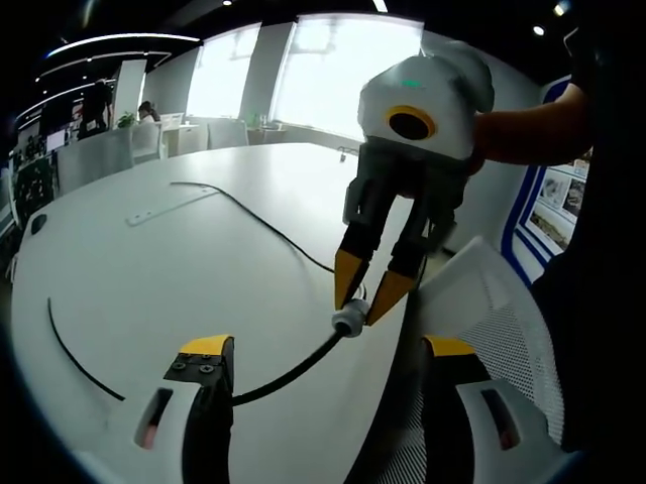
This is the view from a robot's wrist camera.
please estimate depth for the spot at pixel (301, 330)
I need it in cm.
27.0cm

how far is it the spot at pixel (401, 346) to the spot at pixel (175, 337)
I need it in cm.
33.5cm

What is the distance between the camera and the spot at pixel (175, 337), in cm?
20.0cm

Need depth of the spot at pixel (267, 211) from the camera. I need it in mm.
537mm

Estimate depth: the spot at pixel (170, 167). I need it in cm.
70.5cm

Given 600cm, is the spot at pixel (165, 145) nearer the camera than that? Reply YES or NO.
YES

